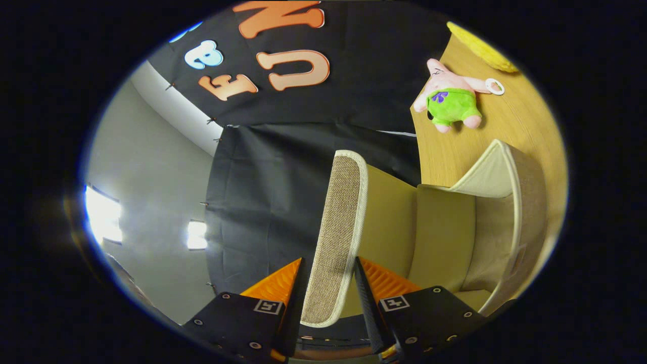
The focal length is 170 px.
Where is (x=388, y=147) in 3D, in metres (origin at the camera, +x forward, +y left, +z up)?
(0.872, -0.342, 0.269)

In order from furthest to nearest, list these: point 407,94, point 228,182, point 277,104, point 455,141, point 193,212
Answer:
point 193,212, point 228,182, point 277,104, point 407,94, point 455,141

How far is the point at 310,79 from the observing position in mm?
641

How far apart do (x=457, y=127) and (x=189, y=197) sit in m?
2.473

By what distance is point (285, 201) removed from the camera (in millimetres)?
949

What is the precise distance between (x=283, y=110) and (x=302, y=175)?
1.669ft

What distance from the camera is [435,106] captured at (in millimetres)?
281

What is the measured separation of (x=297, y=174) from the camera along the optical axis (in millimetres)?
950

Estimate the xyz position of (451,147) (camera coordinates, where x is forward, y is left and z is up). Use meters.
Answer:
(0.381, -0.369, 0.140)

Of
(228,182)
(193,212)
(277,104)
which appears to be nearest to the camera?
(277,104)

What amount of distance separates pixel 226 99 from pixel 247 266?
1.333 metres

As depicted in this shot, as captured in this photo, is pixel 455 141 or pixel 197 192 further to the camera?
pixel 197 192

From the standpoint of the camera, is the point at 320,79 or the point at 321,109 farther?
the point at 321,109

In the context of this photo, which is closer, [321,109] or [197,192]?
[321,109]

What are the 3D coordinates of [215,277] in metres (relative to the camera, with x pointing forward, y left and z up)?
(0.951, 0.945, -0.854)

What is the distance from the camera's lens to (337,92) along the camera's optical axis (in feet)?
2.369

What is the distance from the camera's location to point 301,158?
0.962 meters

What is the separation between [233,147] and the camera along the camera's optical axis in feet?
3.598

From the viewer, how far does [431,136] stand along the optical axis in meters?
0.500

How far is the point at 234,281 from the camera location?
93.7cm

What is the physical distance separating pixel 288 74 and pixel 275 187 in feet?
2.437

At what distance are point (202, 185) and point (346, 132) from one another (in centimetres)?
202.0

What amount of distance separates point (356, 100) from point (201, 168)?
2131 millimetres
